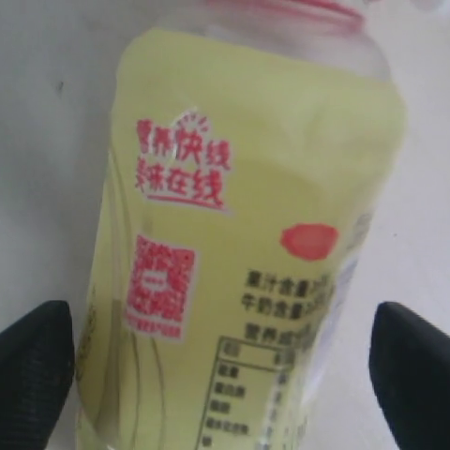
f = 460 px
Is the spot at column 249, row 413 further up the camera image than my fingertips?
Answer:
no
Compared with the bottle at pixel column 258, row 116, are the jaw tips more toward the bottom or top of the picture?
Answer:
bottom
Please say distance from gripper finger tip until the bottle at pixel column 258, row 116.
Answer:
6.5 centimetres
